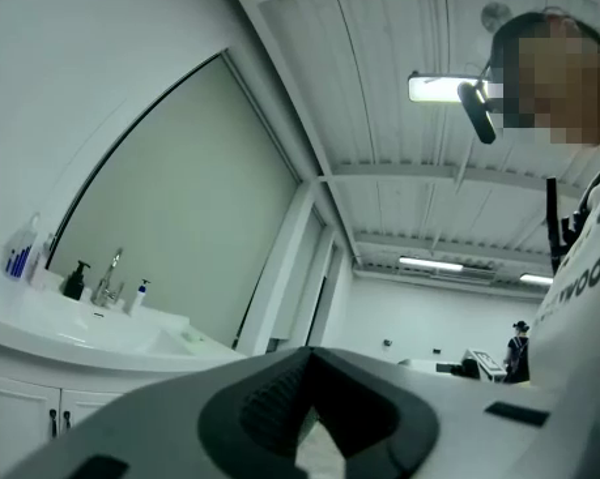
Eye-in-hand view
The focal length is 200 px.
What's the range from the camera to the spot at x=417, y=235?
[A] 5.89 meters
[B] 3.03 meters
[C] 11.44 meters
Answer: B
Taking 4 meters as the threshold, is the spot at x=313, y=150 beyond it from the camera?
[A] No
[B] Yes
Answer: A
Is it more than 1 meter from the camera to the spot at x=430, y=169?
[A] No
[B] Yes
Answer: B
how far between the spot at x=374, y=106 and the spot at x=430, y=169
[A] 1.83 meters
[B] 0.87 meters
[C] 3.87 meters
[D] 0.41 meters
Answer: B
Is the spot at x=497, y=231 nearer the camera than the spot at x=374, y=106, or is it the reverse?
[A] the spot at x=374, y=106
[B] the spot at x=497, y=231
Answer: A
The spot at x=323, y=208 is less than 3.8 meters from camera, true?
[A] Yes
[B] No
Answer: A
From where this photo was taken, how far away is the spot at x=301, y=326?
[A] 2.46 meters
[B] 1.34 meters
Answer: A
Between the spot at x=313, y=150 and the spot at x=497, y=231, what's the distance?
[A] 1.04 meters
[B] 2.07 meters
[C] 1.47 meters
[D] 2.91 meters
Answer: D
